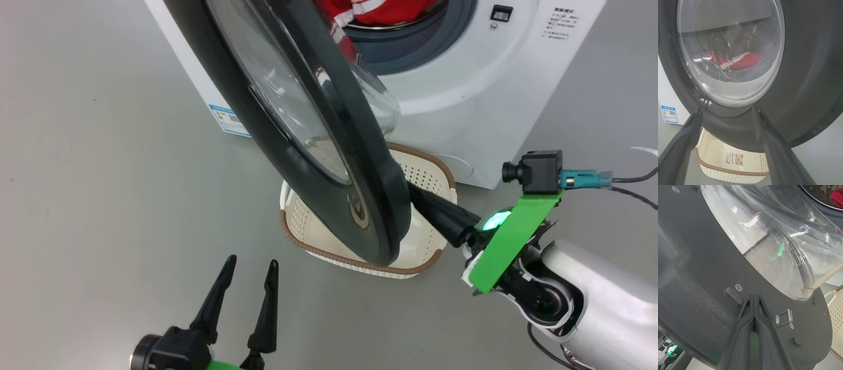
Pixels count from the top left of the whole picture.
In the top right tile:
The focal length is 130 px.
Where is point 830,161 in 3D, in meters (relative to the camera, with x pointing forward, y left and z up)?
(0.683, -0.409, -0.357)

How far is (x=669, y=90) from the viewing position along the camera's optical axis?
0.44 metres

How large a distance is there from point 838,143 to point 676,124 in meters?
0.94

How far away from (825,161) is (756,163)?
1.235 ft

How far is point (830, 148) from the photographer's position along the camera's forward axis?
2.499ft

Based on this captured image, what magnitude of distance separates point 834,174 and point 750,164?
420 millimetres

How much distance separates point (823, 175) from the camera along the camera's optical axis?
0.60m

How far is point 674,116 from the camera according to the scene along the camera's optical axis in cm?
52.2

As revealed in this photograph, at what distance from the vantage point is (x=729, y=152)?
539 mm

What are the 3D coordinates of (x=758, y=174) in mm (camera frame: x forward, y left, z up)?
(392, -28, -262)

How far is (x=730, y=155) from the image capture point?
0.53 metres

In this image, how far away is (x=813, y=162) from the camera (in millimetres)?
646

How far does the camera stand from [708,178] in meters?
0.43

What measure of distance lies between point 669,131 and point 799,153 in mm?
655
